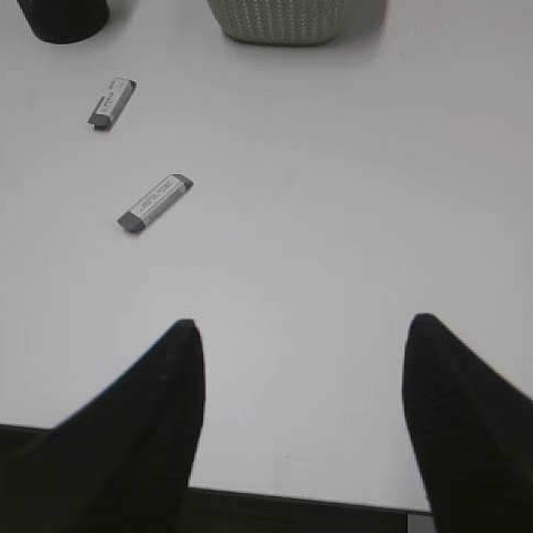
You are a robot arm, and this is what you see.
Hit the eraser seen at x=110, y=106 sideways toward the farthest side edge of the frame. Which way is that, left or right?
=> Right.
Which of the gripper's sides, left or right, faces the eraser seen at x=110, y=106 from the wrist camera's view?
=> Left.
